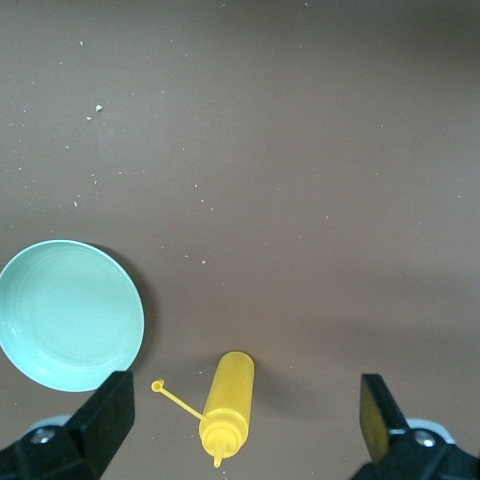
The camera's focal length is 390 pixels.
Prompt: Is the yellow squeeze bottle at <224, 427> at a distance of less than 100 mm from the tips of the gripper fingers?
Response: no

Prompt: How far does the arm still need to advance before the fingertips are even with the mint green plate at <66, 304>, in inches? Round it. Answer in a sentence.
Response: The approach-axis offset between the TCP and the mint green plate at <66, 304> is 13 in.

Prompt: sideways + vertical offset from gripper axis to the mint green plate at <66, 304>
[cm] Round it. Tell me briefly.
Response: Move 26 cm left and 6 cm down.

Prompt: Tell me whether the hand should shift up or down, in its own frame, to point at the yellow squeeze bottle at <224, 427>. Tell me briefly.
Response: Move down.

